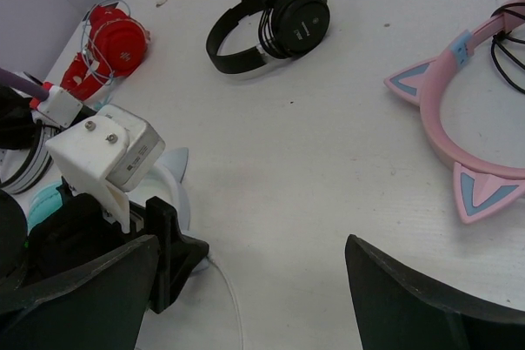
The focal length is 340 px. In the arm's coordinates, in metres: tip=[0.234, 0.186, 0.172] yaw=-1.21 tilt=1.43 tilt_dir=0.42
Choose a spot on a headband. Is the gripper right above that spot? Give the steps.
Headband: at (486, 185)
Spot straight below the gripper: (340, 318)
Gap right in the picture ~ 0.122 m
Gap up in the picture ~ 0.074 m
Picture right, in the arm's axes = (cos(yaw), sin(yaw)) = (cos(-1.21), sin(-1.21)) = (0.353, -0.936)
Picture up, in the arm's axes = (-sin(yaw), cos(yaw)) = (0.936, 0.353)
Move = gap right * picture right + gap up * picture up = 0.122 * (0.353, -0.936) + 0.074 * (0.936, 0.353) = (0.112, -0.088) m
New position = tip + move = (0.234, 0.186) + (0.112, -0.088) = (0.346, 0.098) m
Distance to move = sqrt(0.112**2 + (-0.088)**2) = 0.142 m
Lined up (within 0.02 m)? 0.142 >= 0.02, so no
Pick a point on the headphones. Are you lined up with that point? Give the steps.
Headphones: at (295, 19)
Spot straight below the gripper: (340, 318)
Gap right in the picture ~ 0.000 m
Gap up in the picture ~ 0.311 m
Picture right, in the arm's axes = (cos(yaw), sin(yaw)) = (cos(-1.21), sin(-1.21)) = (0.353, -0.936)
Picture up, in the arm's axes = (-sin(yaw), cos(yaw)) = (0.936, 0.353)
Move = gap right * picture right + gap up * picture up = 0.000 * (0.353, -0.936) + 0.311 * (0.936, 0.353) = (0.291, 0.110) m
New position = tip + move = (0.234, 0.186) + (0.291, 0.110) = (0.525, 0.296) m
Distance to move = sqrt(0.291**2 + 0.110**2) = 0.311 m
Lined up (within 0.02 m)? 0.311 >= 0.02, so no
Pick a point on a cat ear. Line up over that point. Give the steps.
Cat ear: at (407, 83)
Spot straight below the gripper: (340, 318)
Gap right in the picture ~ 0.093 m
Gap up in the picture ~ 0.200 m
Picture right, in the arm's axes = (cos(yaw), sin(yaw)) = (cos(-1.21), sin(-1.21)) = (0.353, -0.936)
Picture up, in the arm's axes = (-sin(yaw), cos(yaw)) = (0.936, 0.353)
Move = gap right * picture right + gap up * picture up = 0.093 * (0.353, -0.936) + 0.200 * (0.936, 0.353) = (0.220, -0.016) m
New position = tip + move = (0.234, 0.186) + (0.220, -0.016) = (0.454, 0.170) m
Distance to move = sqrt(0.220**2 + (-0.016)**2) = 0.221 m
Lined up already (within 0.02 m)? 0.221 >= 0.02, so no
